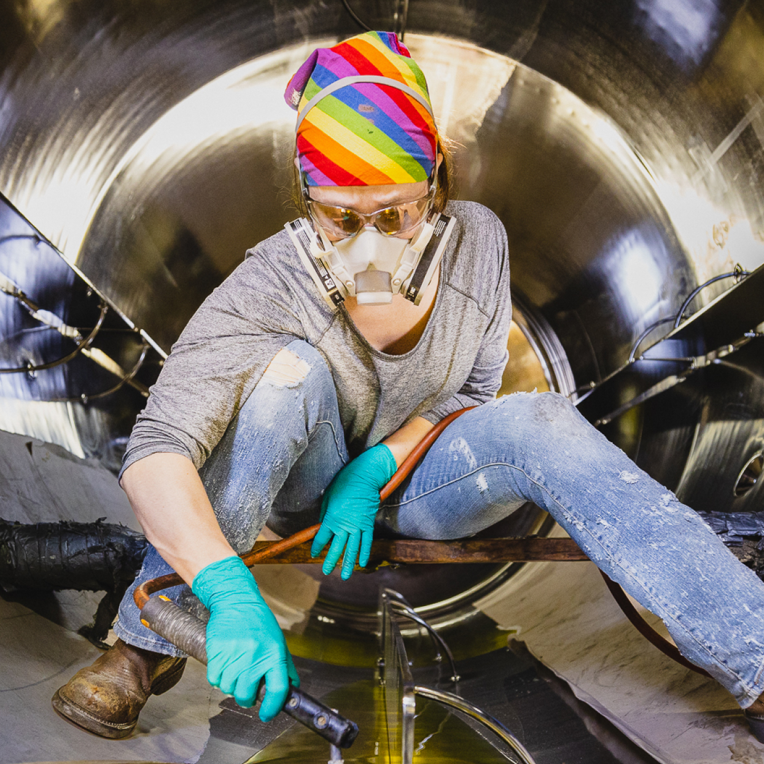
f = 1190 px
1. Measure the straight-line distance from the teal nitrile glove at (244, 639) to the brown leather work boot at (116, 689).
1 ft.
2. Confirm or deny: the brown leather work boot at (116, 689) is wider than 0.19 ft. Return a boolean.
True
